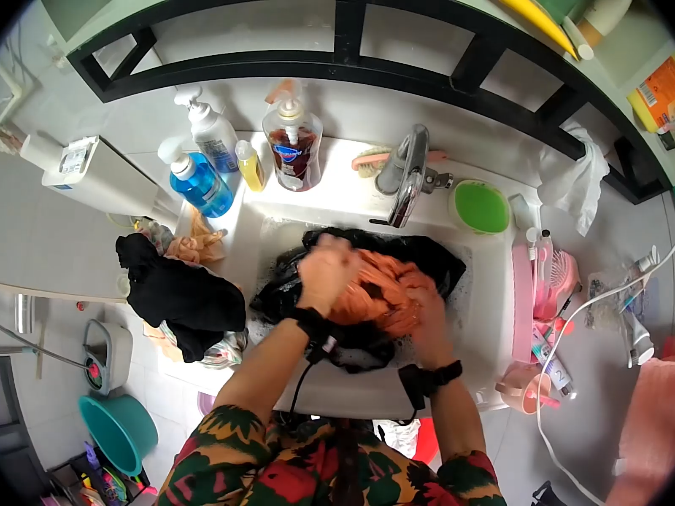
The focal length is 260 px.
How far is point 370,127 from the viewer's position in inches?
16.72

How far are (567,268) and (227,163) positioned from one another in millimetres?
685

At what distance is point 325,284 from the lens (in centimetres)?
39.3

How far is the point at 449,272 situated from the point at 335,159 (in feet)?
1.11

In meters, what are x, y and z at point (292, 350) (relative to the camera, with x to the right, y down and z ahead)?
(-0.060, 0.131, 0.327)

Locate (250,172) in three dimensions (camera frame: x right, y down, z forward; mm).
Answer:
(-144, -132, 394)

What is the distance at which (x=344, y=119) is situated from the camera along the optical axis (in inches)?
16.03

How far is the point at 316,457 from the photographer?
0.22 meters

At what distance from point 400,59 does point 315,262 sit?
321 millimetres

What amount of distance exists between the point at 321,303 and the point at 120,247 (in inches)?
13.44

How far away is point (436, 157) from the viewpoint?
1.481 feet

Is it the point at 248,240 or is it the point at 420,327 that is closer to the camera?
the point at 420,327

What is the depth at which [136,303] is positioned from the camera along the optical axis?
0.918 feet

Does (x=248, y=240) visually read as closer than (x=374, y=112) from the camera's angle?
No

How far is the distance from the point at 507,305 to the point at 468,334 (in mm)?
111

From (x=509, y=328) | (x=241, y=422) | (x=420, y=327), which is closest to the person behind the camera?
(x=241, y=422)

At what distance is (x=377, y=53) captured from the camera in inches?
9.68

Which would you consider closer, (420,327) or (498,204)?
(420,327)

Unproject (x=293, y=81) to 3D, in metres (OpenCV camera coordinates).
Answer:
(-0.049, -0.192, 0.242)

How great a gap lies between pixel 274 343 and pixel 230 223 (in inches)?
9.31

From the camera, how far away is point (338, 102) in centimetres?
37.0

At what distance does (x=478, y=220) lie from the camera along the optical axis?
45.0 cm

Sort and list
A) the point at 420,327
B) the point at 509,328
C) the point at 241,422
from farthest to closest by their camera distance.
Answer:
the point at 509,328 → the point at 420,327 → the point at 241,422
